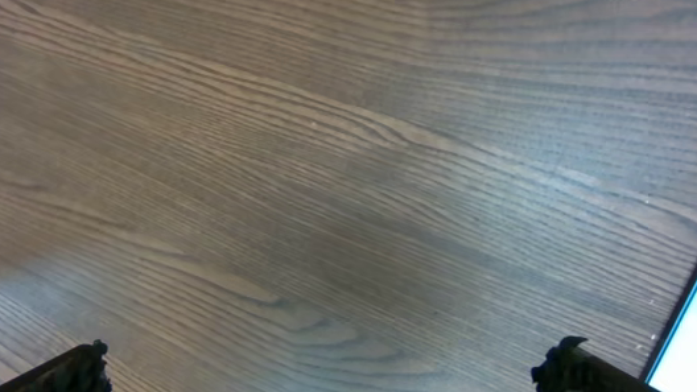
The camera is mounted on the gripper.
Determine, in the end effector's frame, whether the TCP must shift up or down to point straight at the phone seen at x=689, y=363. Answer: Down
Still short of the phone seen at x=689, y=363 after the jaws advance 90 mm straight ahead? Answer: Yes
